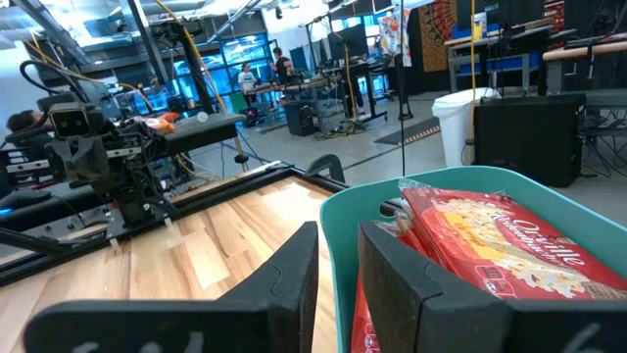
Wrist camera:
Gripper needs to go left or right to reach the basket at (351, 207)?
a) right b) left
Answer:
a)
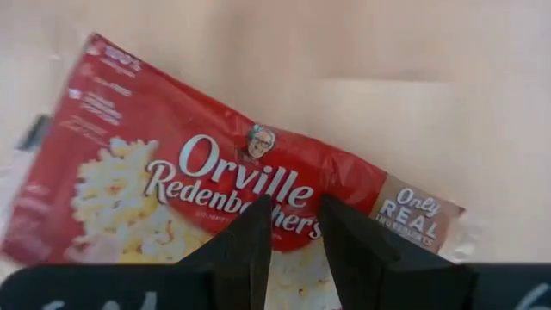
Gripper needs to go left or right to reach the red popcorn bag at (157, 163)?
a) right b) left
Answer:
b)
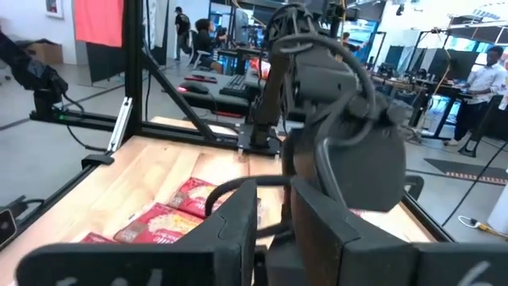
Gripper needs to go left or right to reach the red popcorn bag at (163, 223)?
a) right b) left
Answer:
b)
